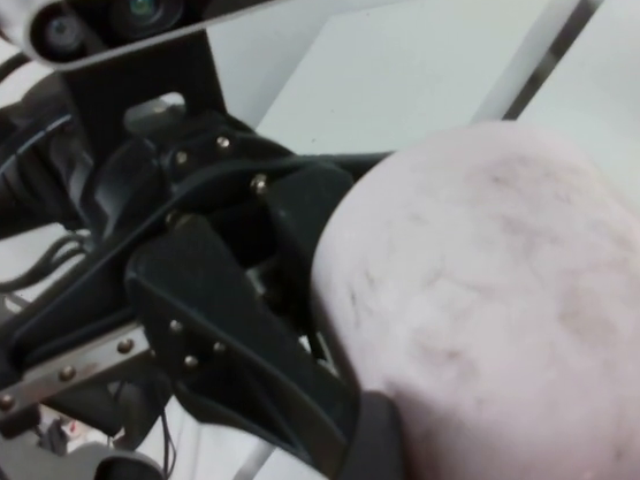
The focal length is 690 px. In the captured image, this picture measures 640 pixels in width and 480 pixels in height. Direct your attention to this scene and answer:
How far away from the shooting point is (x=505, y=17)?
2.647ft

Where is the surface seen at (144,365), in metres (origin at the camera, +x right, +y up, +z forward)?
(-0.044, -0.031, 0.171)

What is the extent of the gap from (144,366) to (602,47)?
23.89 inches

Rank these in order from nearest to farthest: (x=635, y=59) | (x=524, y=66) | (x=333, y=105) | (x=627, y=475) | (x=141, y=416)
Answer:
(x=627, y=475), (x=635, y=59), (x=524, y=66), (x=141, y=416), (x=333, y=105)

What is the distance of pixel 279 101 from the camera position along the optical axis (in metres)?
1.245

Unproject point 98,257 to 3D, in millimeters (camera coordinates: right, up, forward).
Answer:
(-53, -4, 166)

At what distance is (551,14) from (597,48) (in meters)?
0.116

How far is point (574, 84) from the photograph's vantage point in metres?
0.653

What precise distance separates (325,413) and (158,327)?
0.051 meters

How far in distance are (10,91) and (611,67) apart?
33.12 inches

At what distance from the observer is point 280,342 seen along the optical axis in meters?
0.130

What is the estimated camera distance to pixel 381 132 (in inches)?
34.76

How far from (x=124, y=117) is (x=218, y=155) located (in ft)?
0.115

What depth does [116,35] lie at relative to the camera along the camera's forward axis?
0.552 ft

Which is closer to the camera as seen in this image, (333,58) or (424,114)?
(424,114)

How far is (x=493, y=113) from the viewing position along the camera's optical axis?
745 mm

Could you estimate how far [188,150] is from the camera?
0.611 feet

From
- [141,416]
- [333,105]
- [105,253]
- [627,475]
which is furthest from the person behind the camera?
[333,105]

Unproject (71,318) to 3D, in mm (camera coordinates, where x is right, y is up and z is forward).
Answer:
(-59, -19, 165)

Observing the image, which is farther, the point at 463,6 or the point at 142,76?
the point at 463,6

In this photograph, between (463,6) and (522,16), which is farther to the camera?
(463,6)

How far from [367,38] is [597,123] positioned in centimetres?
56.4

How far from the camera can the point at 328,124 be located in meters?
1.027
